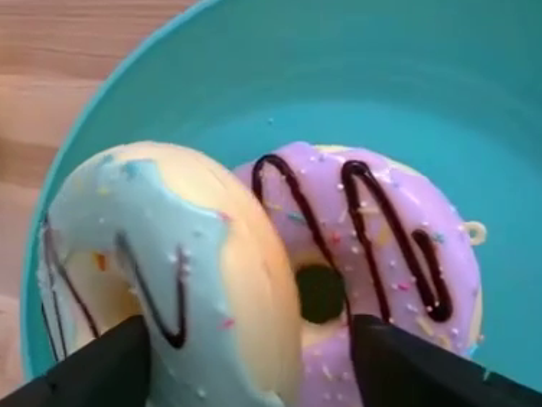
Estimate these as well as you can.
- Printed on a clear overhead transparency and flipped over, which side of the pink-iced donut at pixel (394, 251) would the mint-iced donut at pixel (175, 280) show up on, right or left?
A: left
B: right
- B
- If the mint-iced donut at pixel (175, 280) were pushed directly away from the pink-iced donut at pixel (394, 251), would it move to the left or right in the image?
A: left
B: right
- A
